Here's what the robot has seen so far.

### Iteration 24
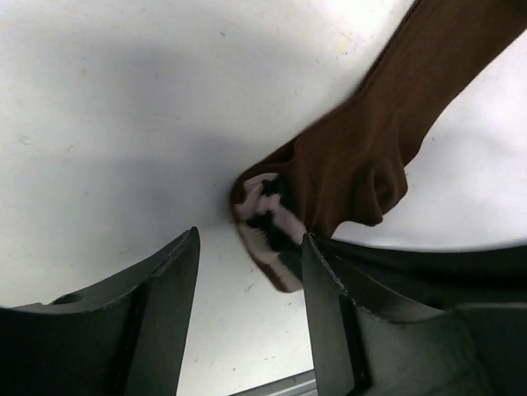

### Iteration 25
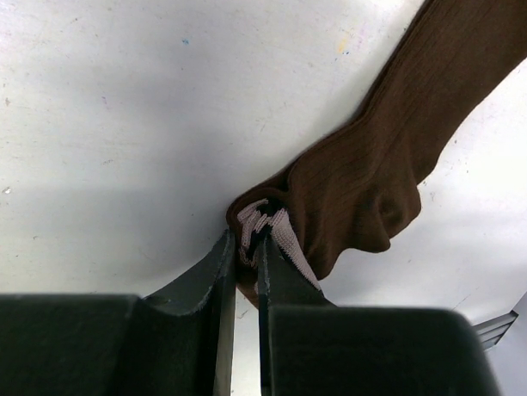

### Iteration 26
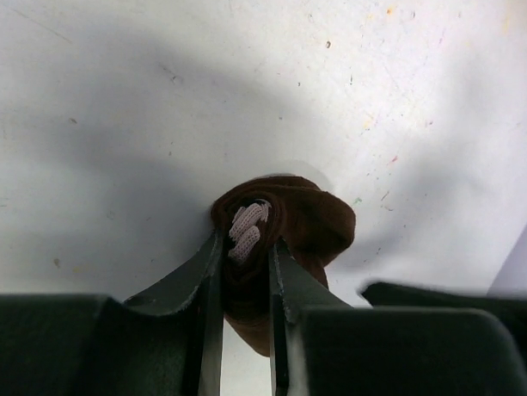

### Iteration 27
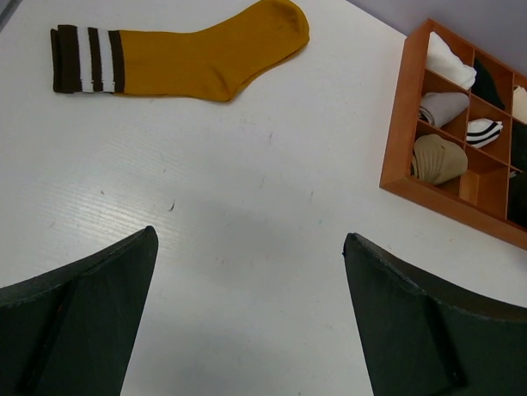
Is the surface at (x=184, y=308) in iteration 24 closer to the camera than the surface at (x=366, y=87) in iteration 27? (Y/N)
Y
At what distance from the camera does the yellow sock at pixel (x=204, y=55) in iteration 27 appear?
399 millimeters
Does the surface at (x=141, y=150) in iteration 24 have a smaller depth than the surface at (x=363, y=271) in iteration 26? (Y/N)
Y
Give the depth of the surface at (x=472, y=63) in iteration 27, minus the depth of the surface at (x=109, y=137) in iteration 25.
386 millimeters
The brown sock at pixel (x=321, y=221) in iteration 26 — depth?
165 millimeters
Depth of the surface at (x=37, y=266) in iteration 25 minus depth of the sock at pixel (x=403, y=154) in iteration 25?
-59 millimeters
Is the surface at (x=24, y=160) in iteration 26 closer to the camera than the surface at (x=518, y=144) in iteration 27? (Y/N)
Y
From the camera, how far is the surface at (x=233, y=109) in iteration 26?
137 millimeters
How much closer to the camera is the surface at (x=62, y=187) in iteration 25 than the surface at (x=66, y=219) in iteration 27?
209 millimeters
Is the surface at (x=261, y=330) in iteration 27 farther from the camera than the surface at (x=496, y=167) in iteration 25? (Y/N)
Y
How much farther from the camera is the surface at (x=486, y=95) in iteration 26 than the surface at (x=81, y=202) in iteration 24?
137 millimeters
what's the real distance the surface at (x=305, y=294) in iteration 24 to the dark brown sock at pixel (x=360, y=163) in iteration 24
102 millimeters
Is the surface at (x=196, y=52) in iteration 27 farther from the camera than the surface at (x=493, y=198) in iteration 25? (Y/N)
Y
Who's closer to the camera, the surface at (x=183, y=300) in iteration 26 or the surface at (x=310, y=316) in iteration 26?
the surface at (x=310, y=316) in iteration 26
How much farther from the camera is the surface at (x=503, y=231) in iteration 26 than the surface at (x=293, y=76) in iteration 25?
355 millimeters
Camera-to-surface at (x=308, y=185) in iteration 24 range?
189 millimeters
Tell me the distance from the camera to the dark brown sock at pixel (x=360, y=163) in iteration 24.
205 millimeters
